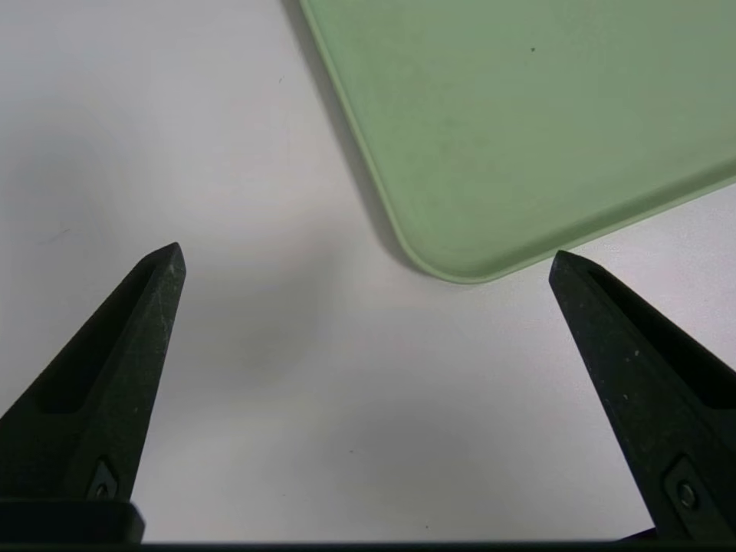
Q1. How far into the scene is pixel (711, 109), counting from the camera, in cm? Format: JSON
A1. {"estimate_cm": 23.3}

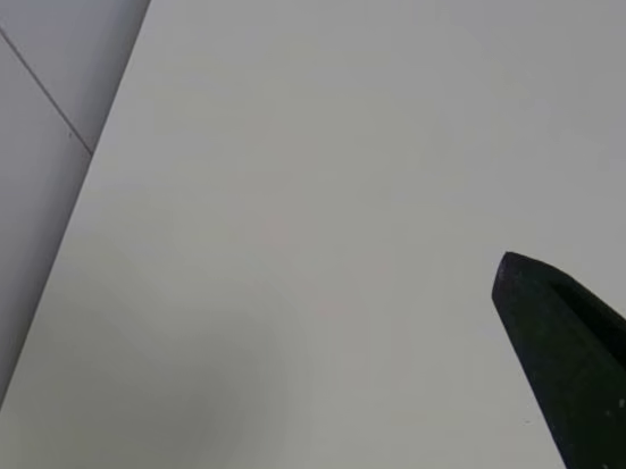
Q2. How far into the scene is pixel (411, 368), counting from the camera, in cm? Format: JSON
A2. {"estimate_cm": 31.7}

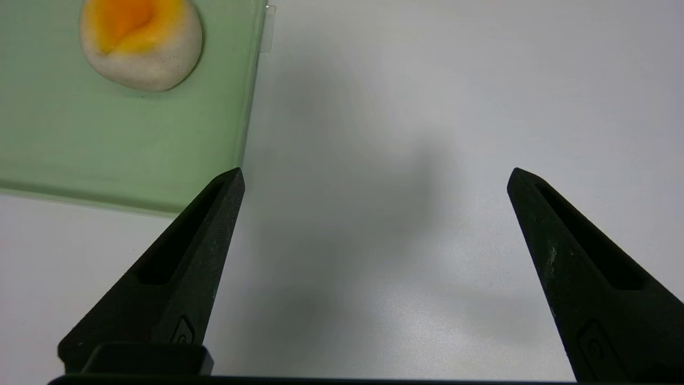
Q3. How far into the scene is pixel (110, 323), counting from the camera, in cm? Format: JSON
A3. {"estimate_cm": 6.0}

